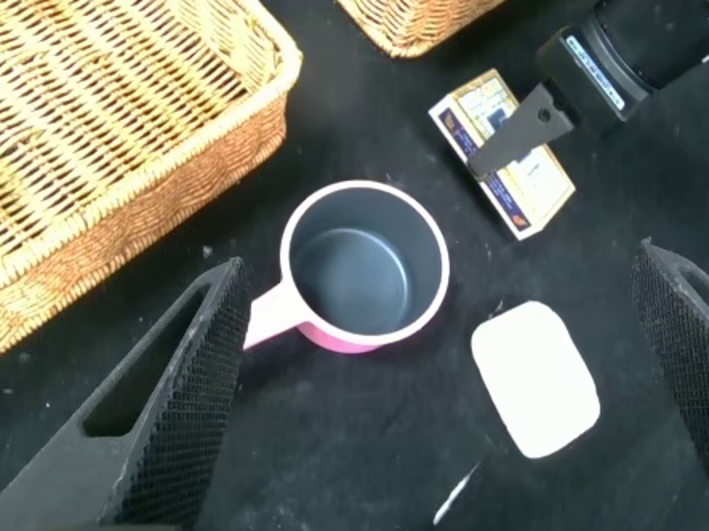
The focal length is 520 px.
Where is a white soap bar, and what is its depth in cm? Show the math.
Position in the image: (536, 379)
Endpoints: (504, 312), (569, 442)
Size in the image = √((569 - 504)² + (442 - 312)²) = 145 px
True size ≈ 8.5 cm
Depth = focal length × true size / size in the image = 520 × 8.5 / 145 = 30.5 cm
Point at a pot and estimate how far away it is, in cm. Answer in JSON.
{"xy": [367, 269], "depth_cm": 31.1}
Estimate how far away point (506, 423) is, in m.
0.310
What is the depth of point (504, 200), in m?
0.306
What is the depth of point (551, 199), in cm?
32.2
